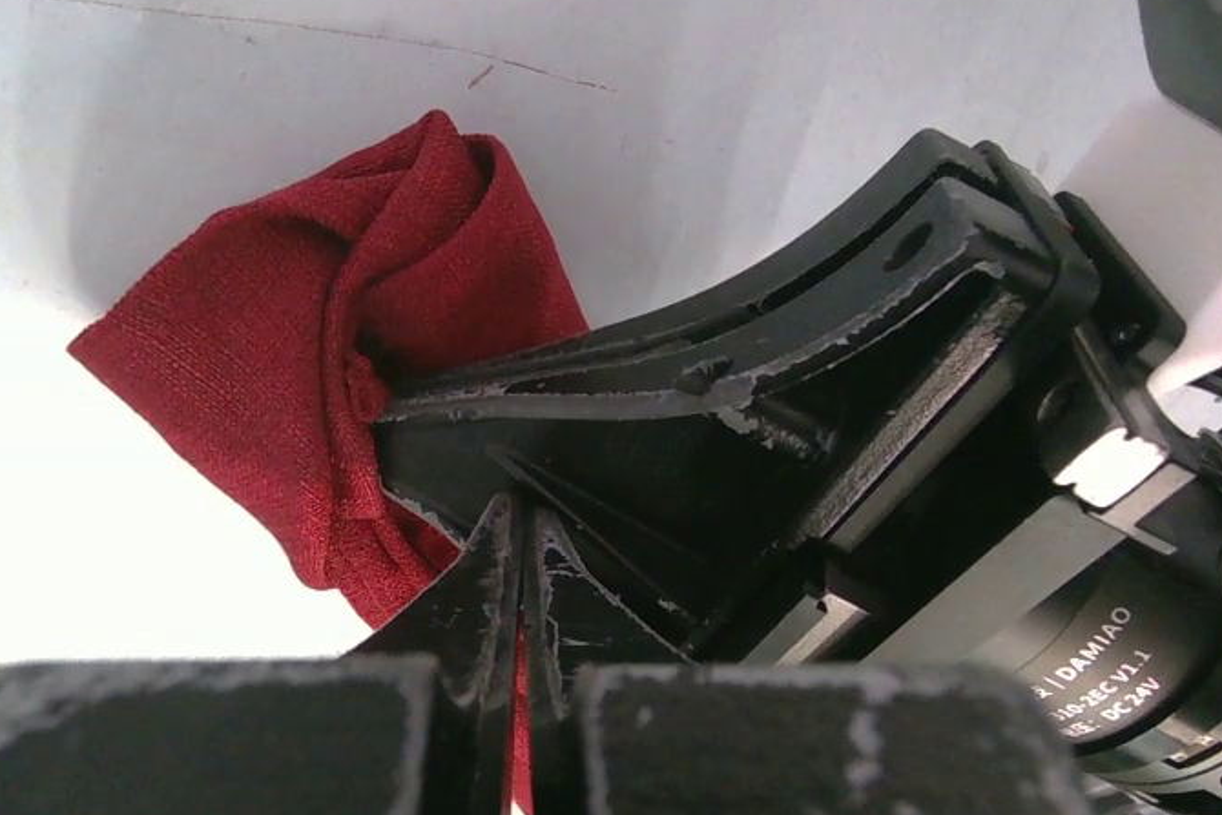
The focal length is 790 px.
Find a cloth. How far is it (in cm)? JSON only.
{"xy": [378, 278], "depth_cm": 13.8}
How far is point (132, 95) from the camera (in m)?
0.132
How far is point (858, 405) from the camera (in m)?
0.109
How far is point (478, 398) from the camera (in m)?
0.142
